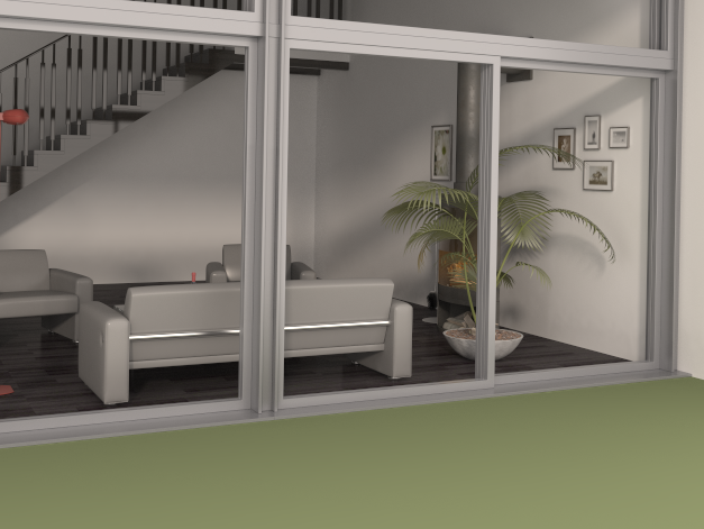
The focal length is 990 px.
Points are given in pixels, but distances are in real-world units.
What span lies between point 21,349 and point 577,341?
449 centimetres

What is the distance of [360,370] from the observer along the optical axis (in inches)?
288

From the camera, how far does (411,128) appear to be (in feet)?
35.7

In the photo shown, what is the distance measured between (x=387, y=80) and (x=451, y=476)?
7.21 meters

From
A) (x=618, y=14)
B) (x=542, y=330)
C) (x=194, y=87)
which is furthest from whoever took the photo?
(x=194, y=87)

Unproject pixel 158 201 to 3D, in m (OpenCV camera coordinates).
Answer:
(-2.40, -0.79, 12.42)

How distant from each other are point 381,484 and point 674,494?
1336mm

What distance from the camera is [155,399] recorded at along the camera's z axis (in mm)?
6326

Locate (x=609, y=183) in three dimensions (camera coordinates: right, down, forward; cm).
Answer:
(207, -65, 794)

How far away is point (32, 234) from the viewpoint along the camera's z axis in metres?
11.8

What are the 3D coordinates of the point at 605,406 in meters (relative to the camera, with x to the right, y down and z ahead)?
(1.59, 0.88, 6.31)

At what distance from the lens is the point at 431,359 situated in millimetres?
7727

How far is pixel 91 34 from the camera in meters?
5.40

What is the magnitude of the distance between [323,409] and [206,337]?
0.92 m

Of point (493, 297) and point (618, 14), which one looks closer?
point (493, 297)

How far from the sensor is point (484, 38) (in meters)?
6.40

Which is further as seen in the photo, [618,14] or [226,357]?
[618,14]

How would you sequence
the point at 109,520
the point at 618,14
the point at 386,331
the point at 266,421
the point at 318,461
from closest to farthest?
the point at 109,520, the point at 318,461, the point at 266,421, the point at 386,331, the point at 618,14

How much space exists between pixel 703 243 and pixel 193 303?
11.8ft

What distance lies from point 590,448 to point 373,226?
21.9 ft

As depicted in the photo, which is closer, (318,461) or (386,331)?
(318,461)

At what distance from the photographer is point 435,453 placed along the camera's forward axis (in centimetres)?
523

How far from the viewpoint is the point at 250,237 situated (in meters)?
5.92
